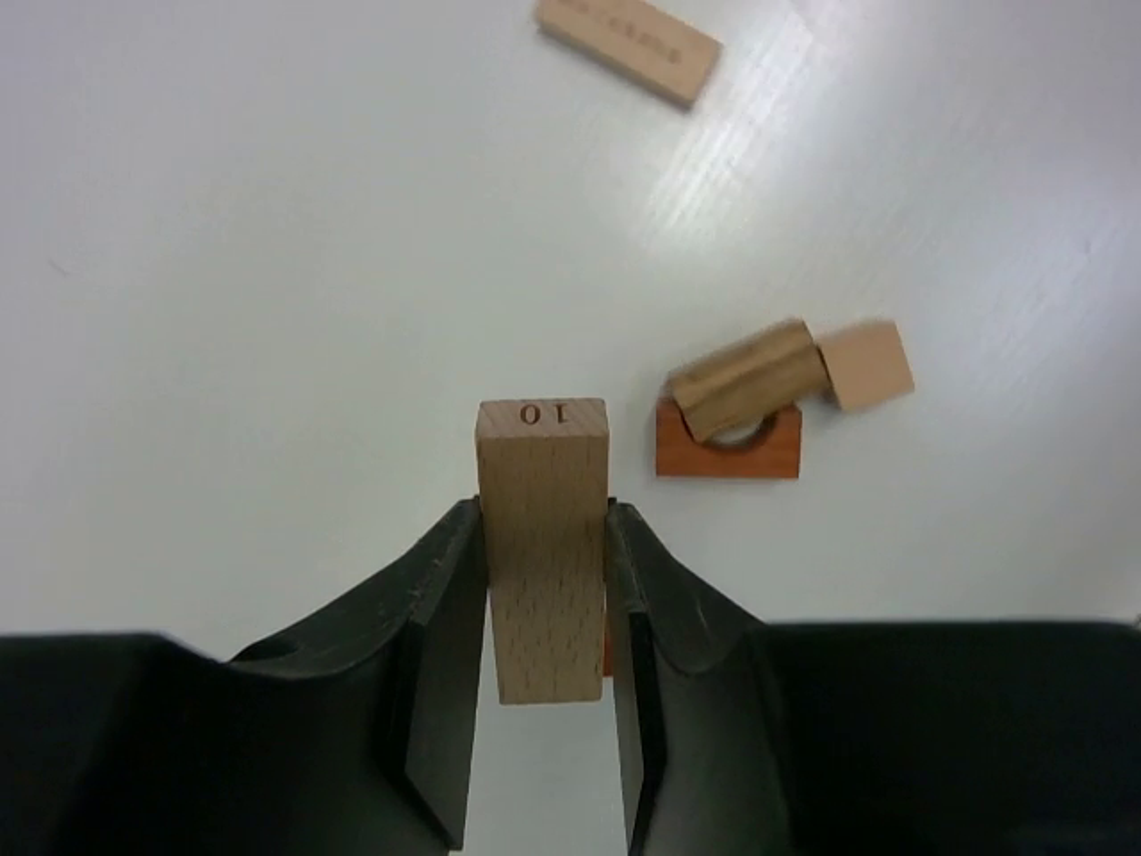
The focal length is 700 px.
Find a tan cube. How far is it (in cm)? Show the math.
Pixel: (867, 362)
Opposite edges: (854, 325), (878, 404)
Size in pixels = sqrt((878 - 854)**2 + (404 - 325)**2) = 83 px
Physical size ~ 3.3 cm
Depth = focal length * physical size / size in pixels = 700 * 3.3 / 83 = 27.8 cm
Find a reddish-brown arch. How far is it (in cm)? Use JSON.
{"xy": [730, 453], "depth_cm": 28.9}
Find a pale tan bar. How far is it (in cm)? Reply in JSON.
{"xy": [542, 535], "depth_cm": 13.6}
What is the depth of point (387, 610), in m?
0.086
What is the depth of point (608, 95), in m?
0.295
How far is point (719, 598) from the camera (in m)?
0.090
